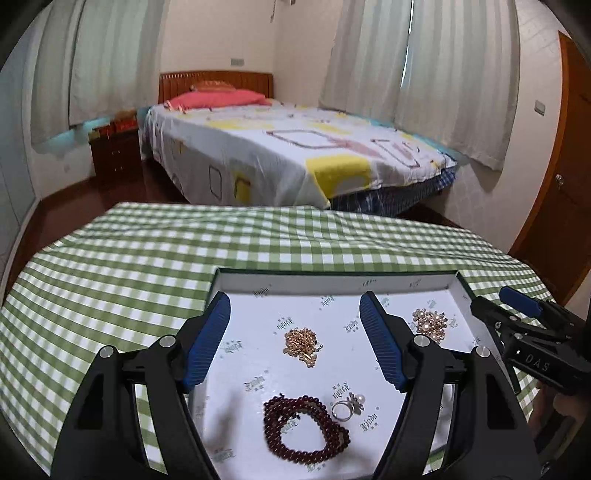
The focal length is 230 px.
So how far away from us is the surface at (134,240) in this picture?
29.0cm.
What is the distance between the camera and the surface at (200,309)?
22.5cm.
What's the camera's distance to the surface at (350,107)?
167.2cm.
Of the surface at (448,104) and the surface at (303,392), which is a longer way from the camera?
The surface at (448,104).
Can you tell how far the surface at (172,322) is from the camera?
20.4cm.
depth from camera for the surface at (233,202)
67.3cm.
